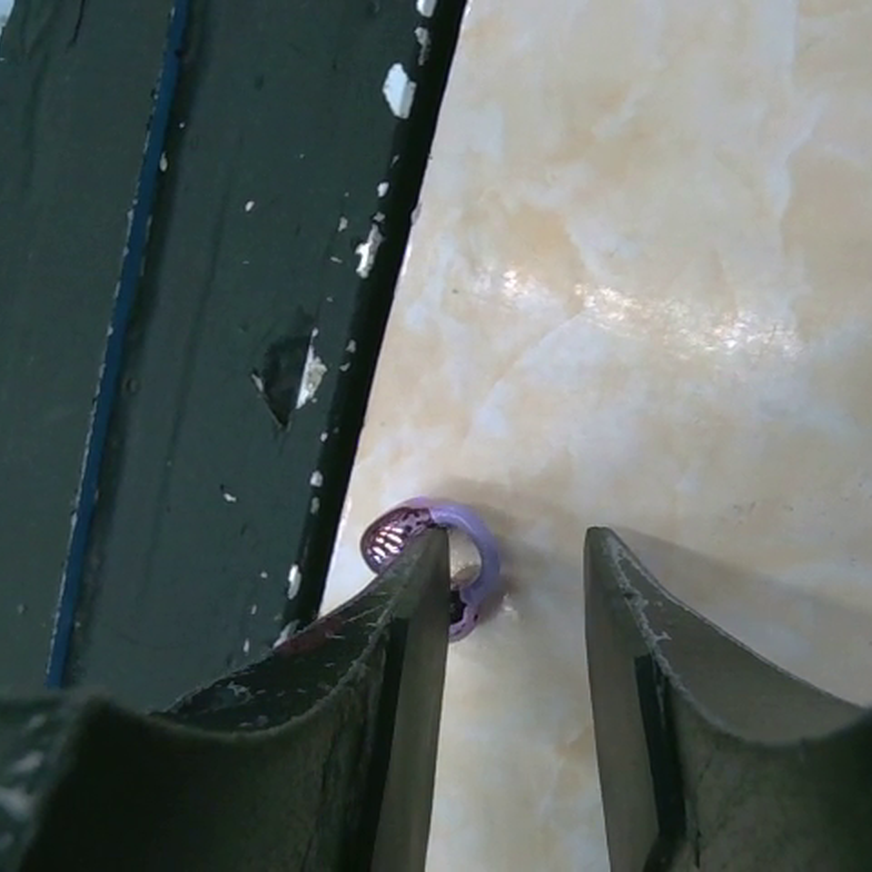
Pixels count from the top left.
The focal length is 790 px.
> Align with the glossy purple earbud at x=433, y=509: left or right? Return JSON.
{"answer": "left"}
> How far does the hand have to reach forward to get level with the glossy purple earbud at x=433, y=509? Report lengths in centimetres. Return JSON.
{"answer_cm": 1.3}
